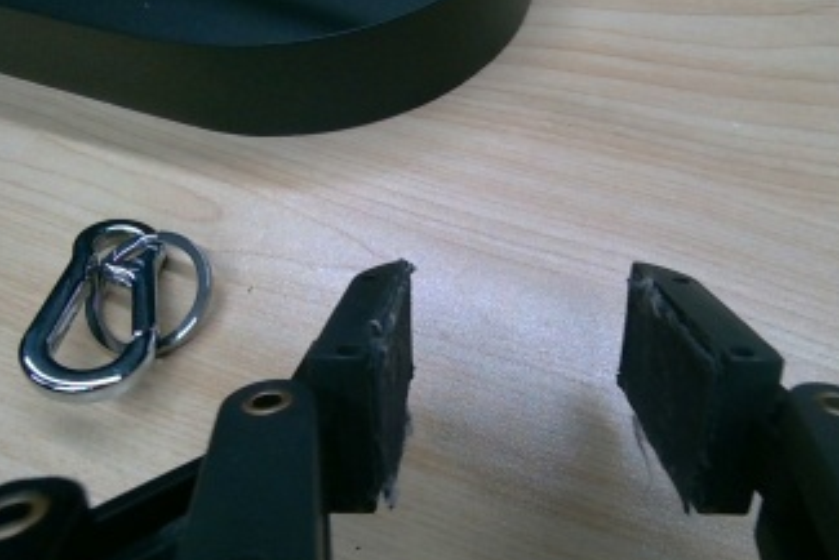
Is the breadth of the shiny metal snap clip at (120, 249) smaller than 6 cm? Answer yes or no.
yes
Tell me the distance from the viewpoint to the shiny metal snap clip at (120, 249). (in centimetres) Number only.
13.0
